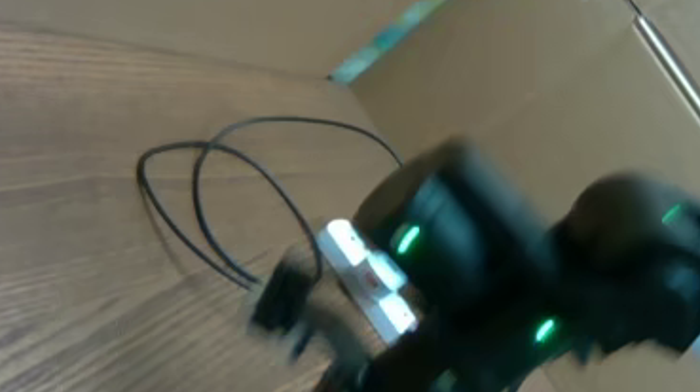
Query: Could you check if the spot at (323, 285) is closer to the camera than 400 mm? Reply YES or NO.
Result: NO
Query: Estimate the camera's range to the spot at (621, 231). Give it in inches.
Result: 10.4 in
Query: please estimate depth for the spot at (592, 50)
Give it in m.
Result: 0.952 m
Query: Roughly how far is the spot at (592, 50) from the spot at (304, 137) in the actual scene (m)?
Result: 0.476 m
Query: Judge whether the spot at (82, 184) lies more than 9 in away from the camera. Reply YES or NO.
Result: YES
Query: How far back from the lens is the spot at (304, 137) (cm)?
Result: 85.4 cm
